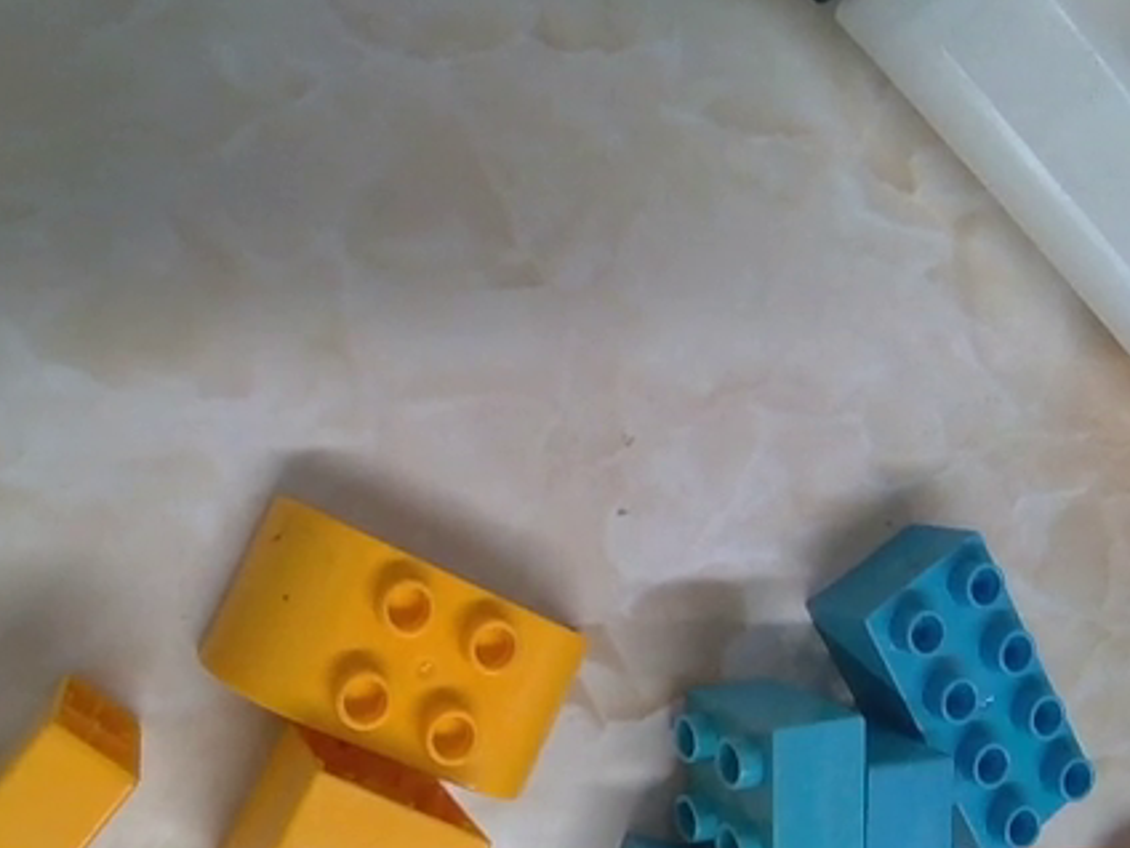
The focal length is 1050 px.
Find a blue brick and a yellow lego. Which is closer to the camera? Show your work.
Blue brick: pixel (923, 630), depth ≈ 20.2 cm
Yellow lego: pixel (371, 649), depth ≈ 16.9 cm
Compare the depths: 16.9 < 20.2
Closer: yellow lego
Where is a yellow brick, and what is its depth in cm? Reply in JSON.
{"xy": [51, 798], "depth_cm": 14.4}
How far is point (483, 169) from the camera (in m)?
0.19
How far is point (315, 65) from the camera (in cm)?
17.9
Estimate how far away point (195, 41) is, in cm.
17.2
